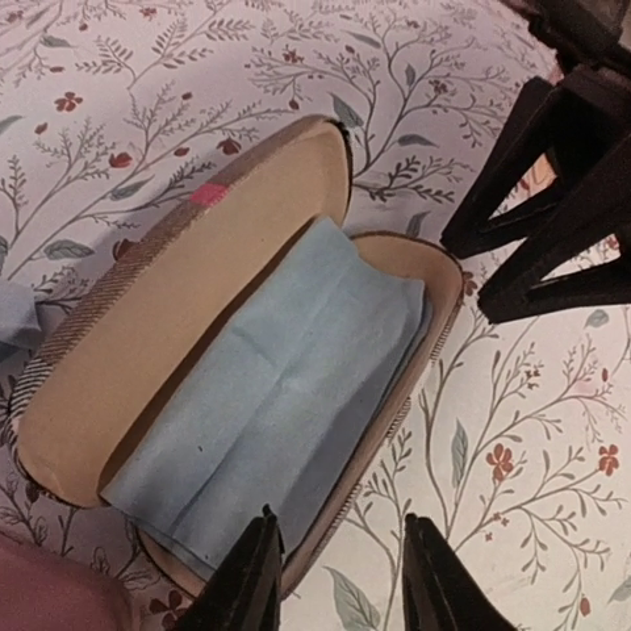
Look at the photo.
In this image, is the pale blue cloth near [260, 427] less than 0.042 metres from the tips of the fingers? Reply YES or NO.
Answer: NO
